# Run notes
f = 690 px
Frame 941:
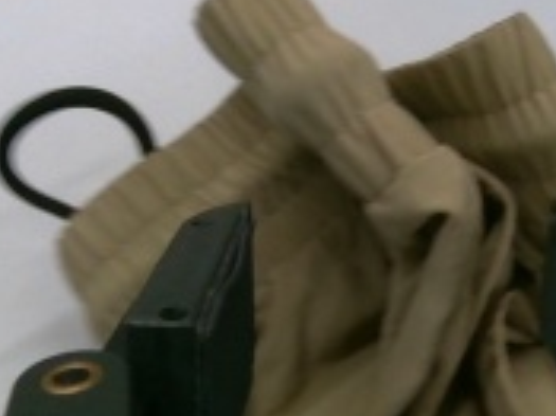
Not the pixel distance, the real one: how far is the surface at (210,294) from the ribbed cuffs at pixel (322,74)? ~0.075 m.
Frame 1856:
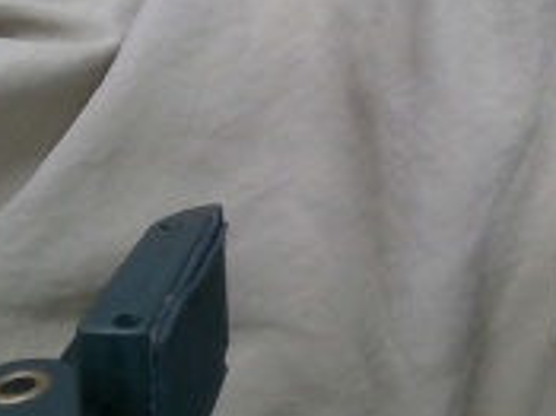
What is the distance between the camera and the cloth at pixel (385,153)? ~0.144 m.
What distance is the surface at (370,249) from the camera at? ~0.131 m.
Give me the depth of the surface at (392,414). ~0.105 m.
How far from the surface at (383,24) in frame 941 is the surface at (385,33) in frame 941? ~0.009 m.
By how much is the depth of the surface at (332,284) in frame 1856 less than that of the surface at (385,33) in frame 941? 0.224 m.
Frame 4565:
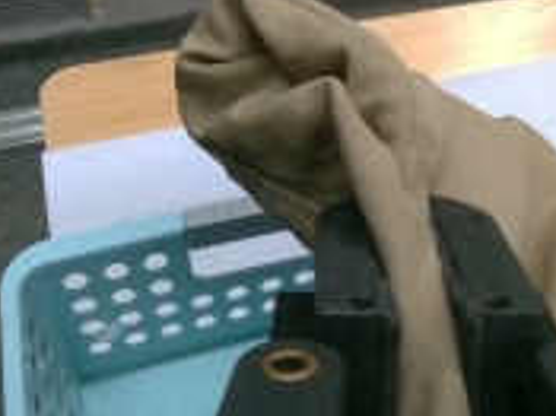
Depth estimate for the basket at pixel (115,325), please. ~0.289 m.
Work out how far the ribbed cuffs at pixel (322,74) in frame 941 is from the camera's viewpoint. ~0.142 m.
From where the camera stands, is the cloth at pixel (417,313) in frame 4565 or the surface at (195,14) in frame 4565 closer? The cloth at pixel (417,313) in frame 4565.
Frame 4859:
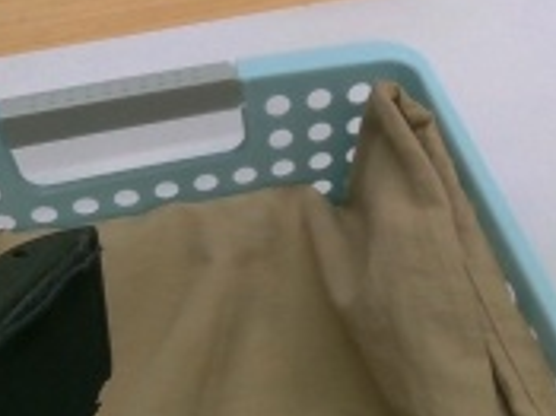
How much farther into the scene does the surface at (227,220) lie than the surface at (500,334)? ~0.071 m.
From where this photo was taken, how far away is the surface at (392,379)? ~0.180 m.
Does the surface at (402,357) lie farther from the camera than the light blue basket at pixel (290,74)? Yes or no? No.
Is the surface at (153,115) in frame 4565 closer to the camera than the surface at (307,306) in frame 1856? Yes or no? No.
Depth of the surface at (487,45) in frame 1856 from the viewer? ~0.154 m.
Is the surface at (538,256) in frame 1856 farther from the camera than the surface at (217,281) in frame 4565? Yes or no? No.
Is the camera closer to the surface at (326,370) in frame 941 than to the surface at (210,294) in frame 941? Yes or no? No.
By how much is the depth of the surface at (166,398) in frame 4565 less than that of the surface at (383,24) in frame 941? 0.051 m.
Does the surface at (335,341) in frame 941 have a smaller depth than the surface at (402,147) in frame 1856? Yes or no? No.
